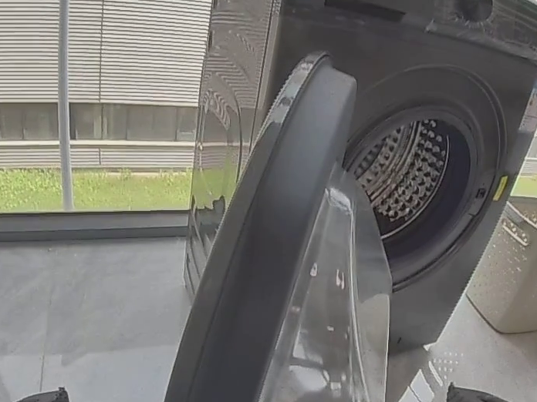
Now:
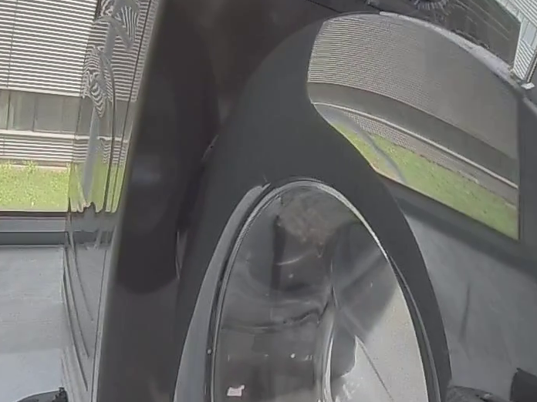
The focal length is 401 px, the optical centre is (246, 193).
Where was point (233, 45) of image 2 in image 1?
hidden
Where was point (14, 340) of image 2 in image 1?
[147, 315]
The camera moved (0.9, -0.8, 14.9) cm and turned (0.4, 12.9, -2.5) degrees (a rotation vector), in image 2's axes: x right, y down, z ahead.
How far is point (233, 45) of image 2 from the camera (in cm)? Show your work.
Match in image 1: hidden, so can't triangulate
Depth: about 36.3 cm
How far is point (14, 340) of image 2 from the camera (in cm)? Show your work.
Match in image 1: (147, 315)
Lens distortion: too large to triangulate
Depth: about 71.7 cm
